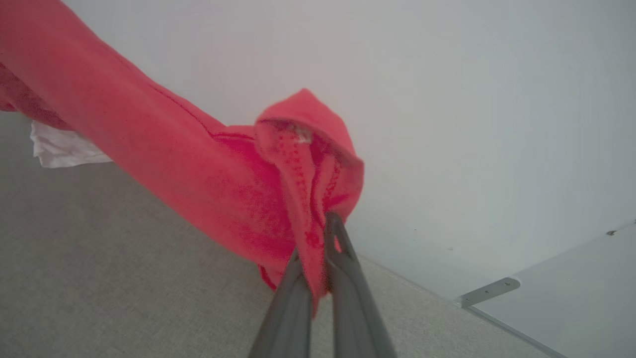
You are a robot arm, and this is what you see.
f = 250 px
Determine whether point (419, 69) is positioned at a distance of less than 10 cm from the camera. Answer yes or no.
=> no
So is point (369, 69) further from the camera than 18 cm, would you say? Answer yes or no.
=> yes
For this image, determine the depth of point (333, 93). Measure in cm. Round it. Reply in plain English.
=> It's about 32 cm away.
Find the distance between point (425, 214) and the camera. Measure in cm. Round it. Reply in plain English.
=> That's 40 cm.
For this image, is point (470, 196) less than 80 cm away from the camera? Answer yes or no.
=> yes
